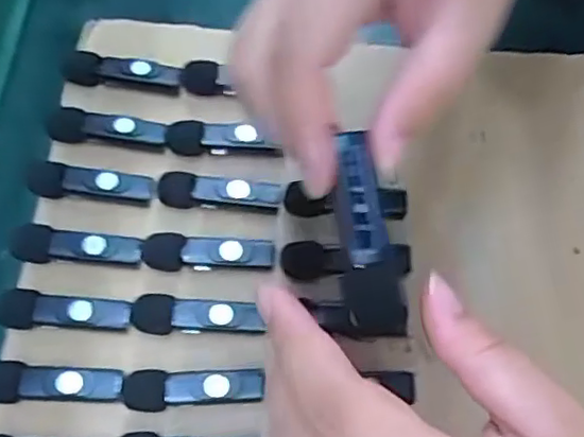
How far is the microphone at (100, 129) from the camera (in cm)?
35.6
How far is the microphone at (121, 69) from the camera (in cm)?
37.1
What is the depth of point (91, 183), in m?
0.337
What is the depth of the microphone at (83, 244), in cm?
32.8
